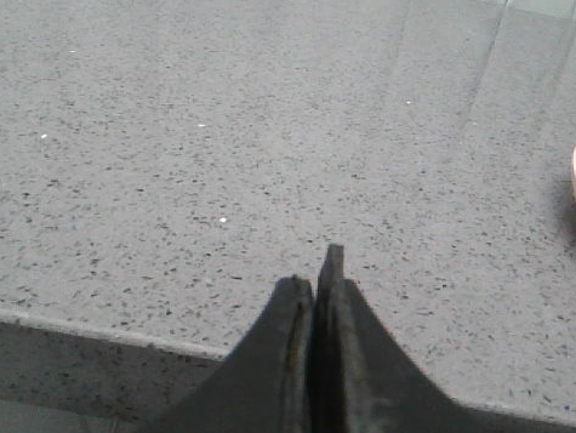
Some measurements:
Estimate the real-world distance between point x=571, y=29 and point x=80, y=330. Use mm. Looks like 663 millimetres.
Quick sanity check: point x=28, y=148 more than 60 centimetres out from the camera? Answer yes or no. no
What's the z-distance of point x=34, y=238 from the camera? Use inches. Looks like 8.7 inches.
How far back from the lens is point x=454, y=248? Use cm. Depth: 25.5 centimetres.
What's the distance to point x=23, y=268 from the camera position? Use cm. 20.8 centimetres from the camera.
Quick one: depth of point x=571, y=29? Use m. 0.664 metres from the camera.
